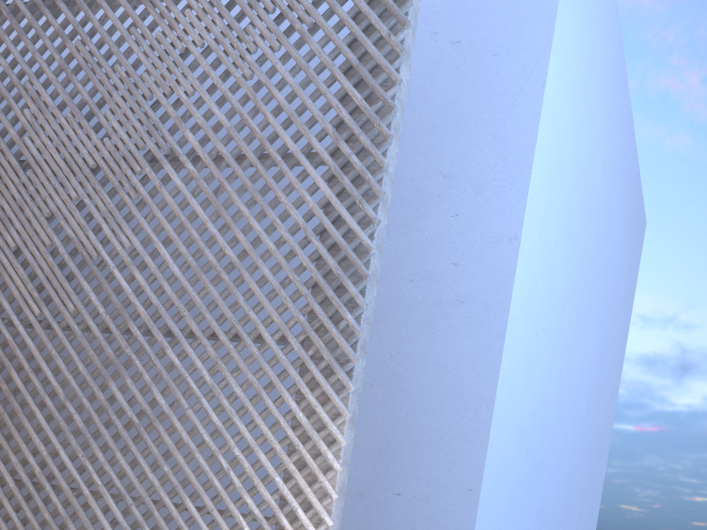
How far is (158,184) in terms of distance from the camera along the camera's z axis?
3.77 m

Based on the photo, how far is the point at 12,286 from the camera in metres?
3.86

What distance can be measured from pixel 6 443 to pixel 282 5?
228 centimetres

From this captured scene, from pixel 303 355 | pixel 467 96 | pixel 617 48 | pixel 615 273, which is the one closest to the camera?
pixel 303 355

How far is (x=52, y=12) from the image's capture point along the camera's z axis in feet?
14.3

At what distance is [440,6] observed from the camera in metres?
4.87

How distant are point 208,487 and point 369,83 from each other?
1.77 meters

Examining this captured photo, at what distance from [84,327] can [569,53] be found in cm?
298

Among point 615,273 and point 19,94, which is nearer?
point 19,94

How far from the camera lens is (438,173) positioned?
14.9ft

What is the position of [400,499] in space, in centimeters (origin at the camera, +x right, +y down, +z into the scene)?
(26, 117, 395)

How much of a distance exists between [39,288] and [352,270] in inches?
62.5

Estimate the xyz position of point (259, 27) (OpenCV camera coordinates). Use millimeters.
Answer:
(-413, -945, 3861)

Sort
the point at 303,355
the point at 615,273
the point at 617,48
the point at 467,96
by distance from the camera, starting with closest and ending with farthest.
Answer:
the point at 303,355 → the point at 467,96 → the point at 617,48 → the point at 615,273

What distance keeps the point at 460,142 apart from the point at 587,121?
4.45 ft

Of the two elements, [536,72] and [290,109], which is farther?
[536,72]

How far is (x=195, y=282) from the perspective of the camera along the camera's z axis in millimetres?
3634

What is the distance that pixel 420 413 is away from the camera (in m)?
4.08

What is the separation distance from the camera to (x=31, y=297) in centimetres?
381

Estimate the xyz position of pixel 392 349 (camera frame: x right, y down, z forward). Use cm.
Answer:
(21, 43, 428)

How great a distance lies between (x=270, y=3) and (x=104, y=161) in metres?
1.00

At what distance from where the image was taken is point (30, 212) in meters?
3.96

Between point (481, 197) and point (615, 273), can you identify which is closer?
point (481, 197)
